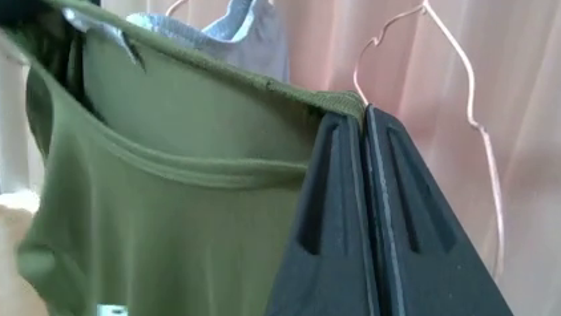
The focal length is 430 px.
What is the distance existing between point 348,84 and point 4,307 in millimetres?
1209

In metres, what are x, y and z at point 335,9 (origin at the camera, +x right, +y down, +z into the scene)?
(0.087, -0.226, 0.639)

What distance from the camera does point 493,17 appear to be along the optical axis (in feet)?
1.688

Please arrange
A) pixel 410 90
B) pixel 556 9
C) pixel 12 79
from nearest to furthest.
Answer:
pixel 556 9 < pixel 410 90 < pixel 12 79

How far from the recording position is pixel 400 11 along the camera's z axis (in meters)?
0.597

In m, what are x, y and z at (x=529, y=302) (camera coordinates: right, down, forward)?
(0.365, 0.212, 0.588)

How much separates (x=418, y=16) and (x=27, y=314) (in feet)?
4.337

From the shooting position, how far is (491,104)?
1.805ft

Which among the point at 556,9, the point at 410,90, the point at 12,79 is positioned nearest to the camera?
the point at 556,9

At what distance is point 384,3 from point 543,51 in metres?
0.227

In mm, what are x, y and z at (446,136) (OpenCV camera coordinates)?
(246, -31, 604)

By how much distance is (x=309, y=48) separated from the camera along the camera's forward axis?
2.282 feet

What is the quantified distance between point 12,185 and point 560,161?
5.585 feet

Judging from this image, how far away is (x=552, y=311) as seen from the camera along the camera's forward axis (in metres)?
0.570

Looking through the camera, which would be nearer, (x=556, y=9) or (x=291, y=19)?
(x=556, y=9)

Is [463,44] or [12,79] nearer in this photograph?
[463,44]

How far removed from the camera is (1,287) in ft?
4.486

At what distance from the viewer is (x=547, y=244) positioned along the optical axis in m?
0.551

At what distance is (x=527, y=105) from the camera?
1.709ft

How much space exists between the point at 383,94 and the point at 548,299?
0.380 m

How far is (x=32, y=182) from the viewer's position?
5.129 ft

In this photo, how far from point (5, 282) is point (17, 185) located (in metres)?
0.353

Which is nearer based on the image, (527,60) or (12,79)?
(527,60)
